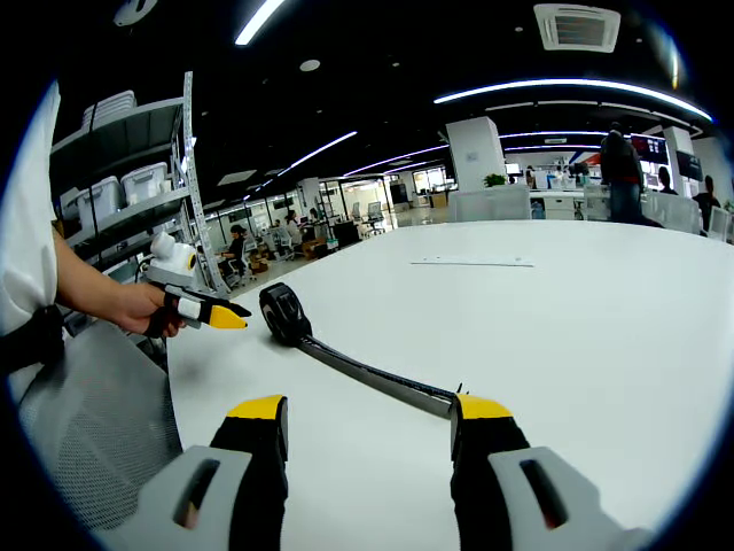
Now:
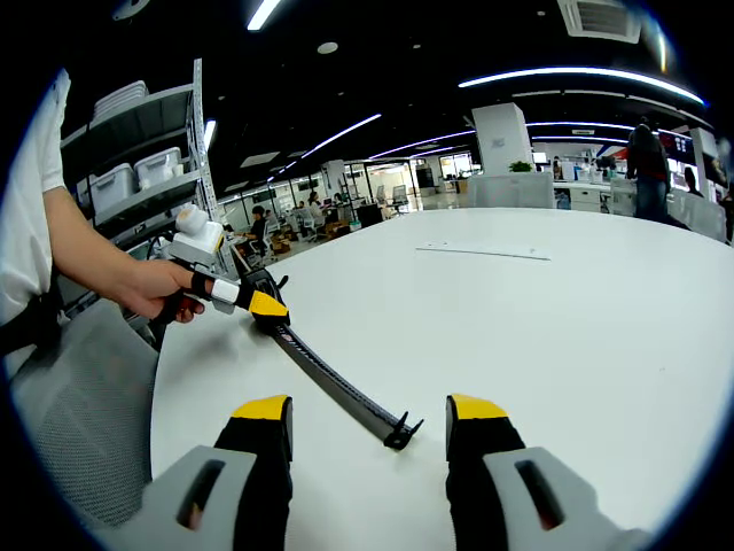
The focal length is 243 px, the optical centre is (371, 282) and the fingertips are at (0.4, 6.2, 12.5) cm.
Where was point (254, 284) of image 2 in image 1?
[276, 298]
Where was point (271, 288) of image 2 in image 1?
[295, 302]
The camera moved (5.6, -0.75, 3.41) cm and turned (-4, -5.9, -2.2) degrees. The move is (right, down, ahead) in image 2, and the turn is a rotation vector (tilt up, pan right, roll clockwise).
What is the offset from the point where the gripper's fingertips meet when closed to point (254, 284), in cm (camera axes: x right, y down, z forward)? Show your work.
Match in image 1: (276, 298)
Lens distortion: too large to triangulate
Depth ≈ 30.0 cm
Right of the camera ≈ -15.9 cm
Down from the camera ≈ 0.2 cm
Offset = (right, down, depth) - fingertips = (-15.9, 0.2, 30.0) - (0.4, 6.2, 12.5) = (-16.3, -6.0, 17.5) cm
Between the fingers? no
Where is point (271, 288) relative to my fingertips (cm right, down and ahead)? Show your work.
Match in image 1: (295, 302)
Lens distortion: small
Without the rotation = (295, 302) rotated by (4, 5.9, 2.2) degrees = (322, 282)
Parallax in x = 322 - 271 = 51 px
Pixels from centre = 322 - 371 = -49 px
Depth = (focal length * move right - pixels from centre * move ahead) / parallax = (243 * 5.6 - (-49) * 3.41) / 51 = (1360.8 - (-167.09)) / 51 = 1527.89 / 51 = 30.0 cm
Right of the camera ≈ -13.2 cm
Down from the camera ≈ 0.8 cm
Offset = (right, down, depth) - fingertips = (-13.2, 0.8, 30.0) - (0.4, 6.2, 12.5) = (-13.6, -5.4, 17.5) cm
Between the fingers? no
